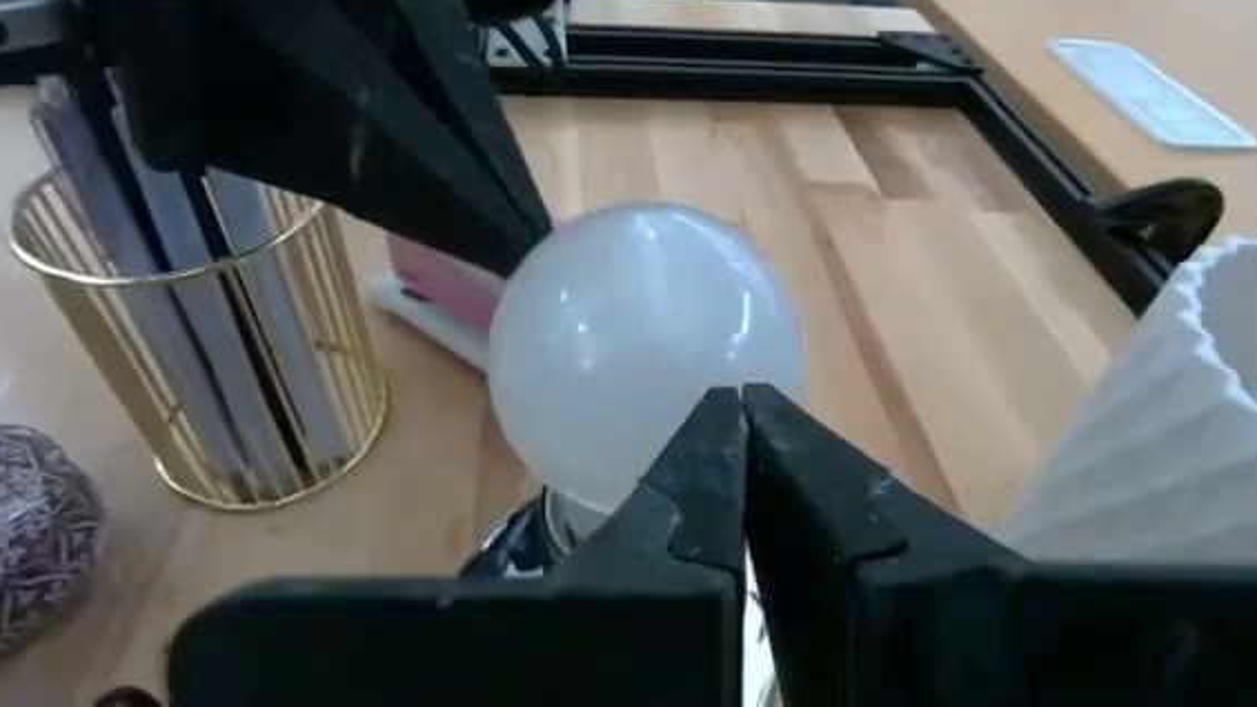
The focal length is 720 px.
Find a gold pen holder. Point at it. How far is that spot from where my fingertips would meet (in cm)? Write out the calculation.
Where the fingertips would meet: pixel (741, 424), depth ≈ 10.9 cm
Gold pen holder: pixel (225, 341), depth ≈ 20.0 cm
Forward = object depth - fingertip depth = 20.0 - 10.9 = 9.1 cm
Right of the fingertips ≈ -13.6 cm
Down from the fingertips ≈ -0.7 cm
Distance = √(forward² + right² + down²) = √(9.1² + (-13.6)² + (-0.7)²) = 16.4 cm
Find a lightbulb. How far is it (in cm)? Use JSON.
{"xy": [646, 316], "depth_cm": 11.5}
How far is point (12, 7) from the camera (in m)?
0.114
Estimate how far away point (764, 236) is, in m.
0.371
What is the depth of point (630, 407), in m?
0.111
